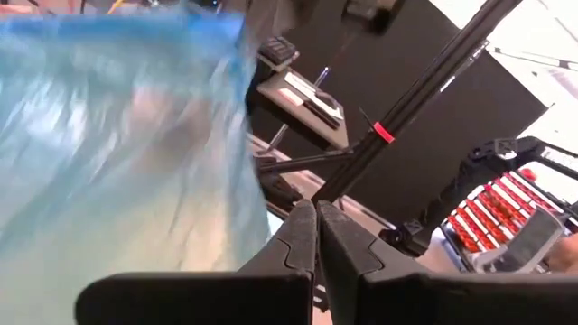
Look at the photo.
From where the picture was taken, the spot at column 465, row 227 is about 3.75 metres away.
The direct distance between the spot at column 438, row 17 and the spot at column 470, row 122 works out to 0.95 metres.
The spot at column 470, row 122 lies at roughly 2.61 metres from the camera.
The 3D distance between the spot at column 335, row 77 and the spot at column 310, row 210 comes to 2.62 metres.
